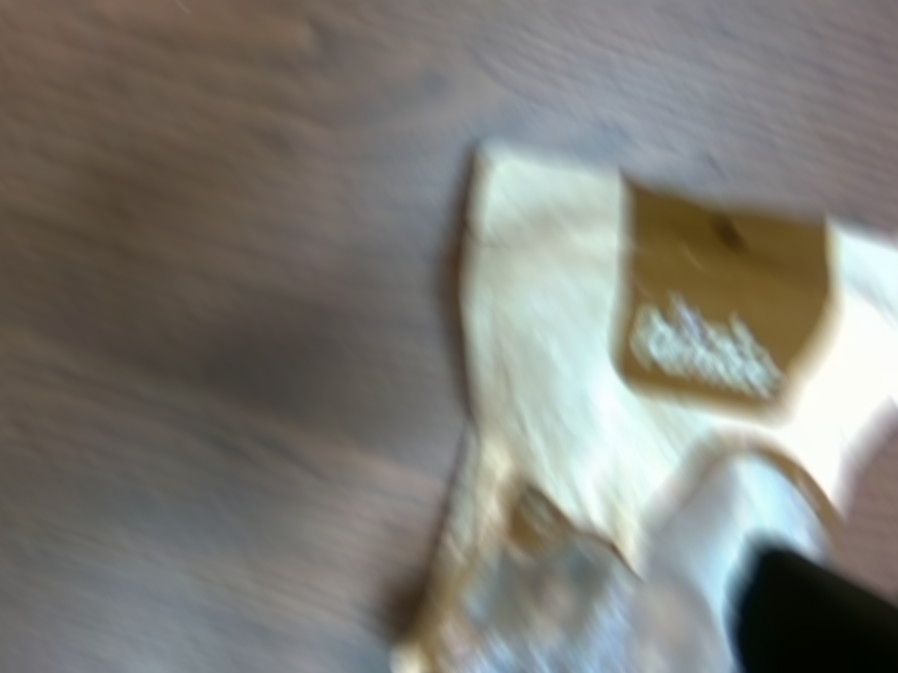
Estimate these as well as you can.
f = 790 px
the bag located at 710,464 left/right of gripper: Right
